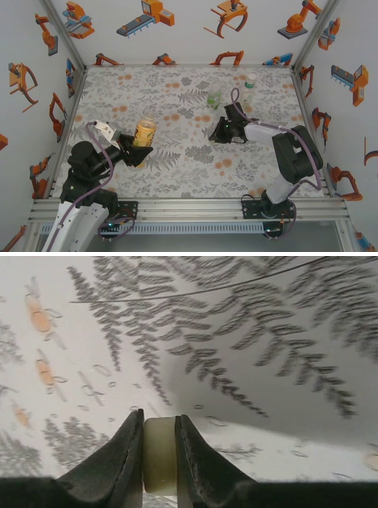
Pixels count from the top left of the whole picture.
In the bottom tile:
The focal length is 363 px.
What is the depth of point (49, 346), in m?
0.187
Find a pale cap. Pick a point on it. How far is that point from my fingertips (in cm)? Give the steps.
Where the fingertips would meet: at (160, 420), depth ≈ 14.9 cm
Pale cap: at (160, 451), depth ≈ 13.0 cm
Ahead = object depth − fingertip depth = 13.0 − 14.9 = -1.9 cm
Right of the fingertips ≈ 0.0 cm
Down from the fingertips ≈ 0.9 cm
Total distance = √(ahead² + right² + down²) = √((-1.9)² + 0.0² + 0.9²) = 2.1 cm
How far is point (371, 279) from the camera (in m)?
0.093
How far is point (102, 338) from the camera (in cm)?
16.1
